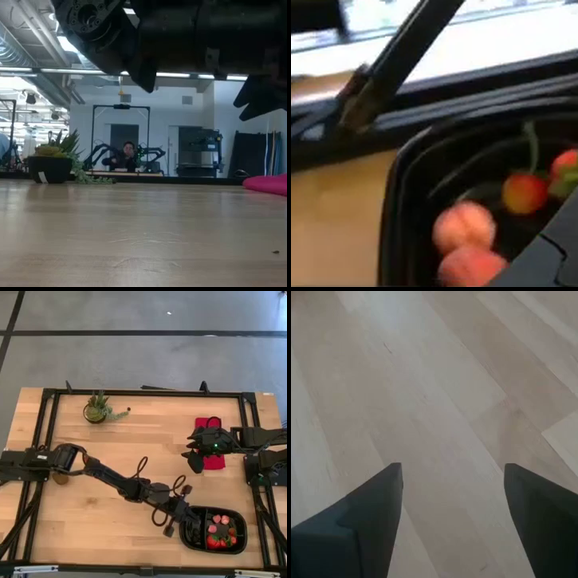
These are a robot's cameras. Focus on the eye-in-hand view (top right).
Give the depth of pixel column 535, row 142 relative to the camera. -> 29.1 centimetres
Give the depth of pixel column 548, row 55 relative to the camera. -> 42.2 centimetres
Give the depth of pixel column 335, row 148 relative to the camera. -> 36.3 centimetres
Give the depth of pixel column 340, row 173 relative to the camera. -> 36.1 centimetres
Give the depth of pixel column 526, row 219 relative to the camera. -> 27.6 centimetres
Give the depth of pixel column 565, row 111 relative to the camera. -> 29.3 centimetres
